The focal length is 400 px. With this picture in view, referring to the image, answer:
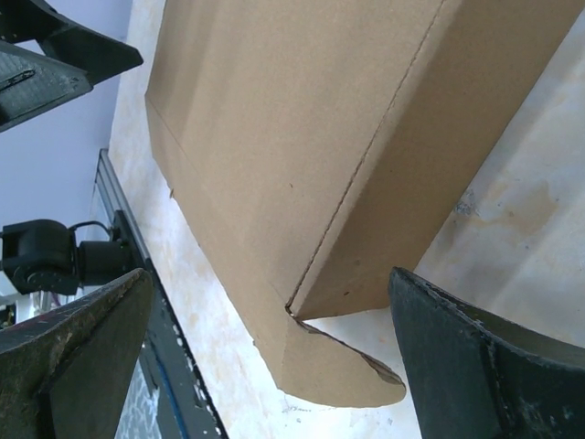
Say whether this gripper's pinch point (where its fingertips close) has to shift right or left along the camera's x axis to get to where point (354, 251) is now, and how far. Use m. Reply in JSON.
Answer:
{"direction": "right", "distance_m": 0.032}

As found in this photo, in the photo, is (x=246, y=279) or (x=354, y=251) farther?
(x=246, y=279)

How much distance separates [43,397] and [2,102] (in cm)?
25.0

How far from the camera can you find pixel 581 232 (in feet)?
0.450

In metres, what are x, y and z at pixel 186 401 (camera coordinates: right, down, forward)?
(-0.107, 0.183, 0.393)

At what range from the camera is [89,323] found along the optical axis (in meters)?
0.097

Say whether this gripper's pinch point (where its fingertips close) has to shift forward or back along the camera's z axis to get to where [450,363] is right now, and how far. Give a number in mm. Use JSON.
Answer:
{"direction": "back", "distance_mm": 49}

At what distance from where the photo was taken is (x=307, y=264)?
0.504 ft

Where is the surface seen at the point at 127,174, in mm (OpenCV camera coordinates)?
(-256, -70, 604)

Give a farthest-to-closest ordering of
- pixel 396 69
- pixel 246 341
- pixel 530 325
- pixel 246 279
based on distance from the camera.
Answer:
1. pixel 246 341
2. pixel 246 279
3. pixel 530 325
4. pixel 396 69

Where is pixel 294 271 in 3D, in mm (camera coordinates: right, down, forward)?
(1, 21, 159)

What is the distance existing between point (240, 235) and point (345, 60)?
0.094m

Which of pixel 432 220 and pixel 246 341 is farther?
pixel 246 341

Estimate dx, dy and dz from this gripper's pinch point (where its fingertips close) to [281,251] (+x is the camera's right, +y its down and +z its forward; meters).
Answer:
(0.004, -0.008, 0.018)

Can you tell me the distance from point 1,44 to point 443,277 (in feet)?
0.941

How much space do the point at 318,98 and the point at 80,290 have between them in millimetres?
499

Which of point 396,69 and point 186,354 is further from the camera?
point 186,354

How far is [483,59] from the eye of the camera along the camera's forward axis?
13.0cm

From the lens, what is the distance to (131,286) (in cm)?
12.4

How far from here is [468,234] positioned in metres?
0.169

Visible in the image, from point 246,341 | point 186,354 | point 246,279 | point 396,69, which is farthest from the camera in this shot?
point 186,354

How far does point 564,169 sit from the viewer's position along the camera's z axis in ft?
0.466

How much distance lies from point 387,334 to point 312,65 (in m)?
0.133

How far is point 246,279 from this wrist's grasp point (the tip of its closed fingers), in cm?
4.9

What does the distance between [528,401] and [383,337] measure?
0.137 m

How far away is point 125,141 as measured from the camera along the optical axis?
62.4cm

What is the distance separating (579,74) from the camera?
13.9cm
